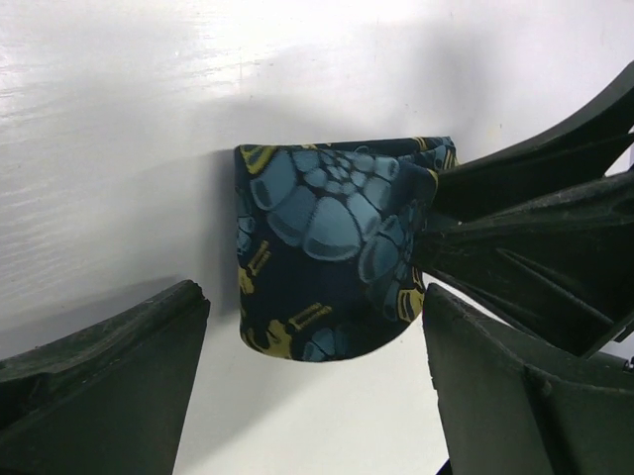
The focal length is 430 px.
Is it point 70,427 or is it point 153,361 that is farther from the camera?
point 153,361

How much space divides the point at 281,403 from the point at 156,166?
0.122 metres

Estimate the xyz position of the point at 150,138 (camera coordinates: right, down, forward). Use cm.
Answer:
(-5.5, -3.3, 14.2)

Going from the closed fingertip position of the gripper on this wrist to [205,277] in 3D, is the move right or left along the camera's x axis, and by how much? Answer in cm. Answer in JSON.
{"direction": "left", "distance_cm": 4.0}

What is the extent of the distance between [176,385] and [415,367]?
19.3 cm

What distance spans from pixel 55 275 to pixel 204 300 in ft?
0.147

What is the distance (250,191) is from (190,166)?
0.091 feet

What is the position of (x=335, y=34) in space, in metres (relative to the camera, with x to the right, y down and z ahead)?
(0.008, -0.090, 0.191)

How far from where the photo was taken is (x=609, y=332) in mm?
159

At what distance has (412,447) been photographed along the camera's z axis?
0.291 meters

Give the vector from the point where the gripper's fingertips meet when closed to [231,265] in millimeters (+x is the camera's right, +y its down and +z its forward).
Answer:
(-32, -7, 21)

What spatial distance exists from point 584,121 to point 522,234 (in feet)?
0.243

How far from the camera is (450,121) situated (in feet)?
0.872

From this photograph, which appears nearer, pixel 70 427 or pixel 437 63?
pixel 70 427

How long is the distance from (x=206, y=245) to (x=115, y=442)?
0.275 feet

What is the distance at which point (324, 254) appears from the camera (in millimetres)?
137

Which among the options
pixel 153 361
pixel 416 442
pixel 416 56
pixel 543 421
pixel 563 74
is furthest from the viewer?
pixel 563 74

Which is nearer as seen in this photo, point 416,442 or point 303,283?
point 303,283

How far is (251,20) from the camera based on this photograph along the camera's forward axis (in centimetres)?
16.1

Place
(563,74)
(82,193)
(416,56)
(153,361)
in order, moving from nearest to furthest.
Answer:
(153,361)
(82,193)
(416,56)
(563,74)

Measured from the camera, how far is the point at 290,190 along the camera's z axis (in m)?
0.137

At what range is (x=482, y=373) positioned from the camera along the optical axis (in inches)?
3.47

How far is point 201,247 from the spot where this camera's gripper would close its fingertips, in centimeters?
4.5

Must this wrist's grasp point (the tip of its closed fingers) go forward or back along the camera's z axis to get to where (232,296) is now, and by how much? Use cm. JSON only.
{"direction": "forward", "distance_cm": 2.3}

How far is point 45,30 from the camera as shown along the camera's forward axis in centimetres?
11.8

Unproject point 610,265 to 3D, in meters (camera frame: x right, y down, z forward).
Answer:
(0.110, 0.011, 0.157)

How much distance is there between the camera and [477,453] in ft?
0.299
